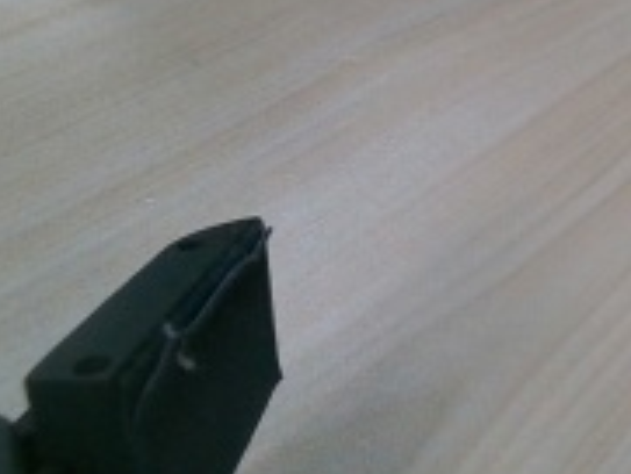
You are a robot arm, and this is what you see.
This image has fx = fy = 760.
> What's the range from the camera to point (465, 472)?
It's about 14.4 centimetres away.
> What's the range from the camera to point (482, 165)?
It's about 17.7 centimetres away.
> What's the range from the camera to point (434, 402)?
It's about 15.0 centimetres away.
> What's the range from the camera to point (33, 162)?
It's about 16.8 centimetres away.
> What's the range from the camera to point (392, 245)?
It's about 16.5 centimetres away.
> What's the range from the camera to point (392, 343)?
It's about 15.5 centimetres away.
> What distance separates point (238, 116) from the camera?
The depth is 17.7 centimetres.
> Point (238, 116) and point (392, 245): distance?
Estimated: 4.6 centimetres.
